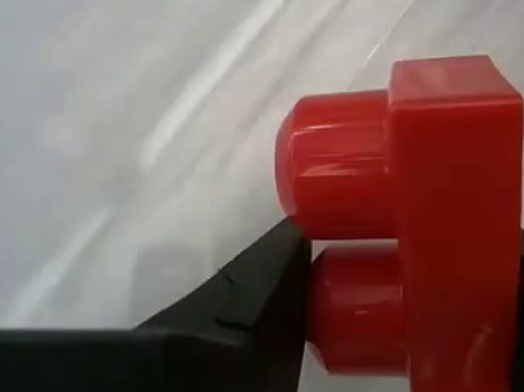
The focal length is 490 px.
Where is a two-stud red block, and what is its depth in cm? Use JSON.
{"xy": [399, 159], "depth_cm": 7.1}
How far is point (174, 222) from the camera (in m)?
0.143
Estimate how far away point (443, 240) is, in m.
0.074
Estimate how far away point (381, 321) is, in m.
0.085
